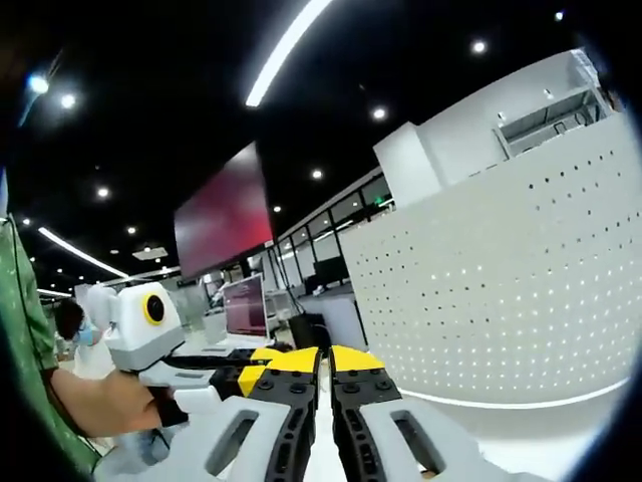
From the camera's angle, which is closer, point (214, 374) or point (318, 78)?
point (214, 374)

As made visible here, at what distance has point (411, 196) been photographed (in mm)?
2495

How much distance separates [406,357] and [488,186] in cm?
32.7

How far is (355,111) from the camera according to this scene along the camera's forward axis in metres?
2.595

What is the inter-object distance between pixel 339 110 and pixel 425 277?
2.984 m

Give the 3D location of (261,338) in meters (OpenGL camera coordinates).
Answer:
(-0.222, -0.319, -0.677)

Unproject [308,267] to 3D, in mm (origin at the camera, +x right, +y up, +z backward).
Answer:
(-419, -503, -5544)

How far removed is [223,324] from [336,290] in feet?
7.504

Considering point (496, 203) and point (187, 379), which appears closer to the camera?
point (187, 379)

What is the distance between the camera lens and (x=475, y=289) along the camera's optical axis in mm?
233

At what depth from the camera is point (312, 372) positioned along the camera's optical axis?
3.02 inches

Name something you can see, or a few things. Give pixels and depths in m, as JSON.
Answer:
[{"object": "plate", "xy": [502, 291], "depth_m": 0.199}]

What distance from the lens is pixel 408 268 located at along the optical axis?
323 millimetres

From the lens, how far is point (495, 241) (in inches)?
7.98

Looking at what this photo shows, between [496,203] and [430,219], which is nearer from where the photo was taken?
[496,203]

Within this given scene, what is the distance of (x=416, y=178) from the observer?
93.94 inches

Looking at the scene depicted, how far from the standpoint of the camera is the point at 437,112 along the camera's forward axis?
2138 millimetres

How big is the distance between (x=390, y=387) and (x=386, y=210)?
3.901 meters
